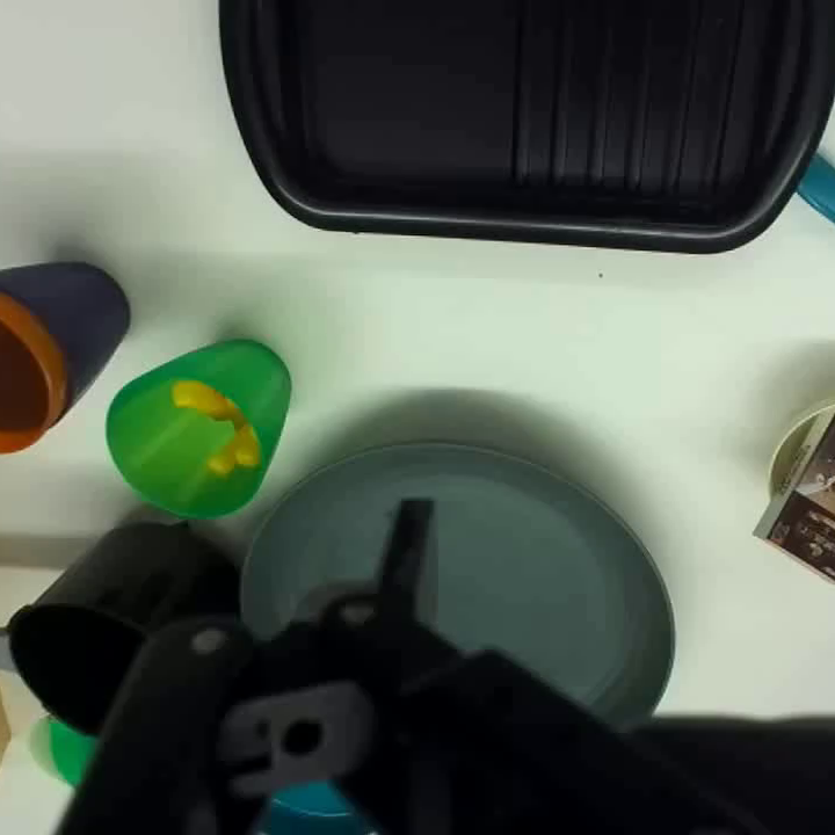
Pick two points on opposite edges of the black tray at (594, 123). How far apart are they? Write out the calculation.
Actual size ≈ 25.2 cm
Edge pixels: (239, 126), (823, 126)
Size in pixels = 823 - 239 = 584 px
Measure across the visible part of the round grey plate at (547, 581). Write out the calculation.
Actual size ≈ 22.7 cm
Edge pixels: (269, 517), (671, 617)
Size in pixels = sqrt((671 - 269)^2 + (617 - 517)^2) = 414 px
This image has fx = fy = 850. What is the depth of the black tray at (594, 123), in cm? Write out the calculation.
Distance = focal length * actual size / size in pixels = 850 * 25.2 / 584 = 36.7 cm
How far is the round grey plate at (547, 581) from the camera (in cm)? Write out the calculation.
Distance = focal length * actual size / size in pixels = 850 * 22.7 / 414 = 46.6 cm
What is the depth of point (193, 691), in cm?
9.8
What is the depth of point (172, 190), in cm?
42.6
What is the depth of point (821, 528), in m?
0.404
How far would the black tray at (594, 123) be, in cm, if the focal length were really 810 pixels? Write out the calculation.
Distance = focal length * actual size / size in pixels = 810 * 25.2 / 584 = 35.0 cm
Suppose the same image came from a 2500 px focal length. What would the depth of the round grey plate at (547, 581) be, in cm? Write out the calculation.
Distance = focal length * actual size / size in pixels = 2500 * 22.7 / 414 = 137.1 cm
